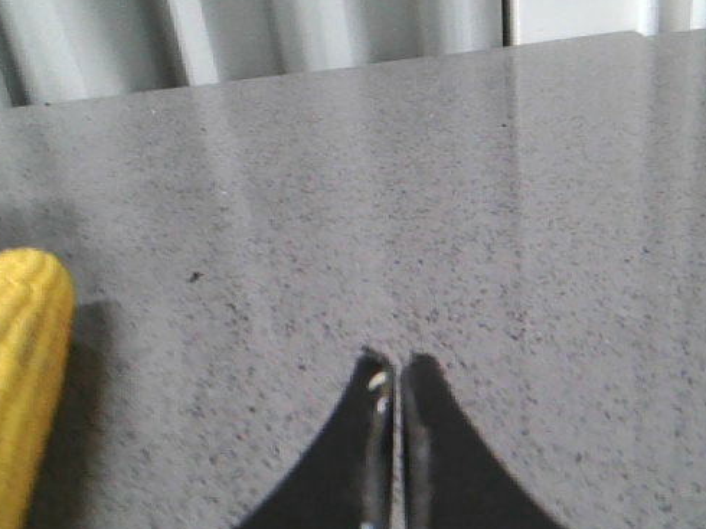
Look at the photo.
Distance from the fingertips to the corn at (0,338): 17.6 cm.
